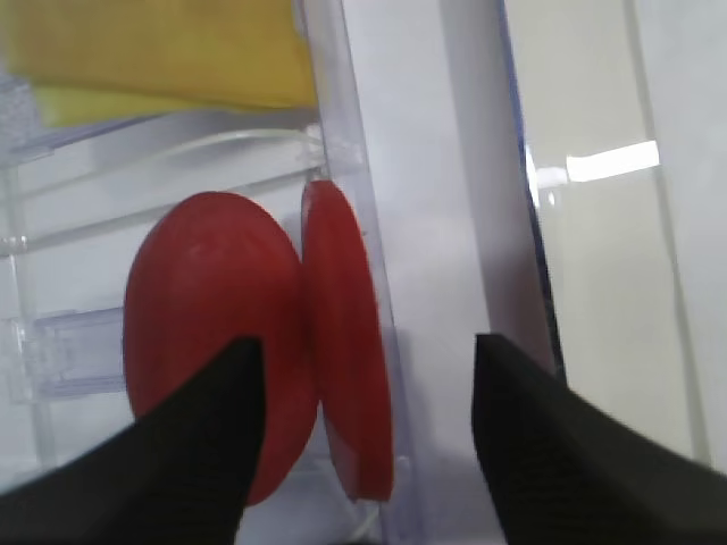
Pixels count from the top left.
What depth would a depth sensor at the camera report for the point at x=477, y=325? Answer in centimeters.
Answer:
around 18.0 cm
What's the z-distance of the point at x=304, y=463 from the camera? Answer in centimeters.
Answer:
around 20.5 cm
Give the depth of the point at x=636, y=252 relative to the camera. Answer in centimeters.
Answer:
around 15.9 cm
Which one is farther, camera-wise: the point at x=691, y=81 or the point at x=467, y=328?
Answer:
the point at x=467, y=328
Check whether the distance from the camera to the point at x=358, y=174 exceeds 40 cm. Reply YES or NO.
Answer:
NO
